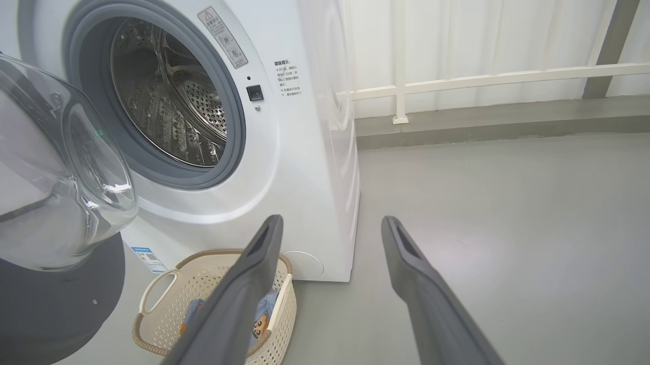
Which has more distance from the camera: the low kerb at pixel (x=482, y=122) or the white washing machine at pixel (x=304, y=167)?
the low kerb

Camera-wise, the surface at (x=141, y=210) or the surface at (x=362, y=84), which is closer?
the surface at (x=141, y=210)

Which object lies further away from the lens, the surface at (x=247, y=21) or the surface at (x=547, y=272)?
the surface at (x=547, y=272)

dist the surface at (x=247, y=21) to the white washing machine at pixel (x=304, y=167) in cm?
21.2 cm

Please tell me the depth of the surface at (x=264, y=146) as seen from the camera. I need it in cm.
43.0 cm

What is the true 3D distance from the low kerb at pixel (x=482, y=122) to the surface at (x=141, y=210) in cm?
128.0 cm

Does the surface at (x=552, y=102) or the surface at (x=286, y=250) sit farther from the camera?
the surface at (x=552, y=102)

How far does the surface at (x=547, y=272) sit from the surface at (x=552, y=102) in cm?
104.5 cm

